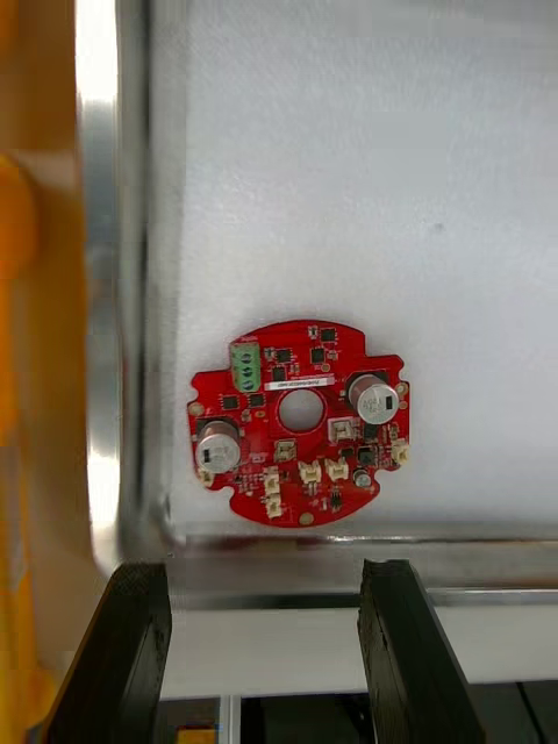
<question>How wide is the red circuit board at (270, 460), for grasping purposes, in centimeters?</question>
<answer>Approximately 9.1 cm.</answer>
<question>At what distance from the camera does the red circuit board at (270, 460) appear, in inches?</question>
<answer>Roughly 7.4 in from the viewpoint.</answer>
